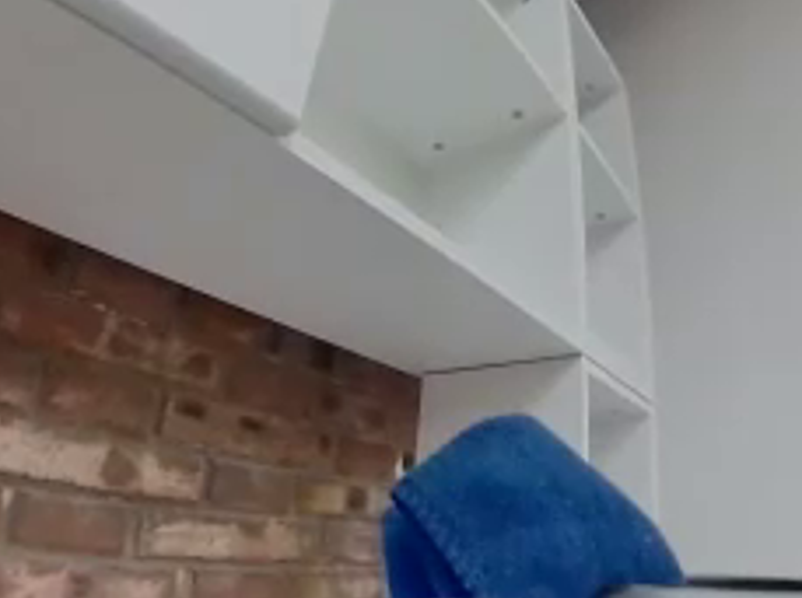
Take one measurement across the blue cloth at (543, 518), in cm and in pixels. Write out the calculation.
Physical size ≈ 7.4 cm
Opposite edges: (392, 503), (657, 530)
Size in pixels = sqrt((657 - 392)^2 + (530 - 503)^2) = 266 px
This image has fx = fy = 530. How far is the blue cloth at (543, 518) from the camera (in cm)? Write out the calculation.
Depth = focal length * physical size / size in pixels = 530 * 7.4 / 266 = 14.7 cm
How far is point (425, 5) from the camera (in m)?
0.520
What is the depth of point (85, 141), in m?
0.276
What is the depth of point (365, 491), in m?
0.710
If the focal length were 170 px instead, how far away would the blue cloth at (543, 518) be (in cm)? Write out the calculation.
Depth = focal length * physical size / size in pixels = 170 * 7.4 / 266 = 4.7 cm
